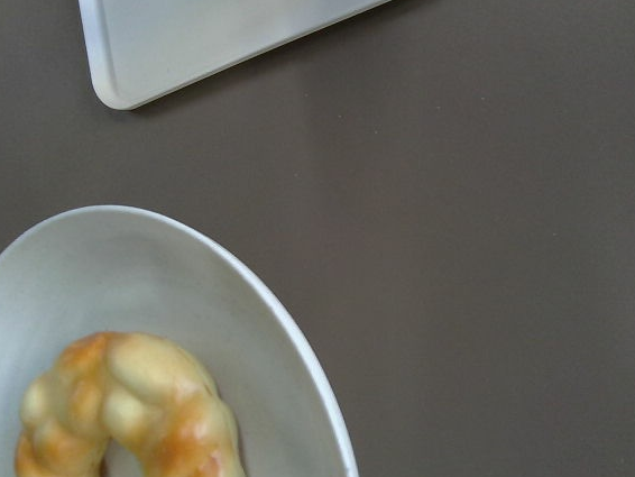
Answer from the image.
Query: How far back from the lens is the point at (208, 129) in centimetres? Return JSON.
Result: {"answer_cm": 39.2}
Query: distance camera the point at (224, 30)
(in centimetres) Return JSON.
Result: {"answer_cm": 38.4}
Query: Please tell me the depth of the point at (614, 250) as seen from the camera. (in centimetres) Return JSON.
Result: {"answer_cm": 28.6}
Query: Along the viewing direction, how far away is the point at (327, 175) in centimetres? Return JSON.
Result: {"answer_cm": 35.3}
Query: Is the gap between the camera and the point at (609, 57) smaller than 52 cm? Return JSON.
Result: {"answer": true}
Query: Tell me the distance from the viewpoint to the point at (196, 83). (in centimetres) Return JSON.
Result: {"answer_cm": 39.7}
